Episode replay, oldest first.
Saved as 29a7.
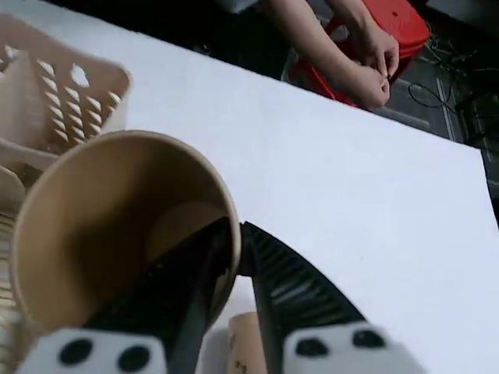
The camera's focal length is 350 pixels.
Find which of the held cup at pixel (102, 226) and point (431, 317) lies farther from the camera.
Point (431, 317).
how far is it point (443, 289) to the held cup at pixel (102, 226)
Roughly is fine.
Around 41 centimetres.
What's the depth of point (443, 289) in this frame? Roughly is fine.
Around 43 centimetres.
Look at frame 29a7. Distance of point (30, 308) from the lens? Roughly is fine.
Around 13 centimetres.
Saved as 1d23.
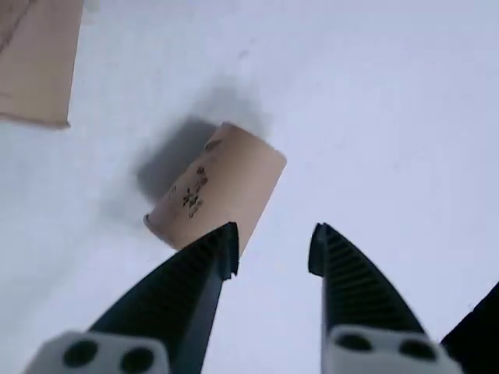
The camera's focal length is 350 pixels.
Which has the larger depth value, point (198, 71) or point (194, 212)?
Point (198, 71).
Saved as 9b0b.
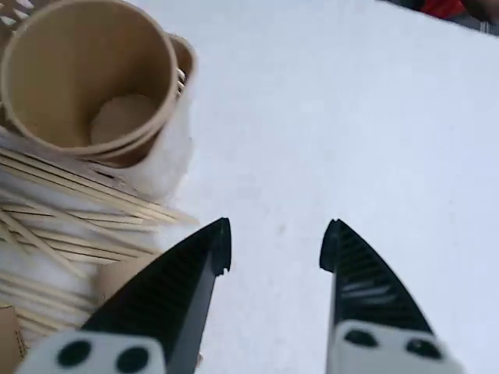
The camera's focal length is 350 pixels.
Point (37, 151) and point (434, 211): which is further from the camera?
Point (434, 211).
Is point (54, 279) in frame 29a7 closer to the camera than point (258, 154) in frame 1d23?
Yes.
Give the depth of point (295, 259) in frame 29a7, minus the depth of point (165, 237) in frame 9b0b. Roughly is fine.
-20 centimetres.
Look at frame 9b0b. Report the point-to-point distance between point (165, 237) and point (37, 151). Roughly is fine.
Around 13 centimetres.
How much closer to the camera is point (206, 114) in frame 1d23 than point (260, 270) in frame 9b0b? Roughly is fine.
6 centimetres.
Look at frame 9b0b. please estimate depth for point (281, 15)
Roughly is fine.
Around 36 centimetres.
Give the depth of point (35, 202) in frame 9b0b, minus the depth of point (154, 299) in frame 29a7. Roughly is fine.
21 centimetres.
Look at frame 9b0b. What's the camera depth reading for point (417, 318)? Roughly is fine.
Around 8 centimetres.
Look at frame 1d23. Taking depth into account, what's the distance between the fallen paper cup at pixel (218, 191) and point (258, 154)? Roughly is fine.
Around 3 centimetres.
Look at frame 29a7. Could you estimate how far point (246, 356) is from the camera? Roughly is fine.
Around 27 centimetres.
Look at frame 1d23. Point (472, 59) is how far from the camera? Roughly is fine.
Around 34 centimetres.
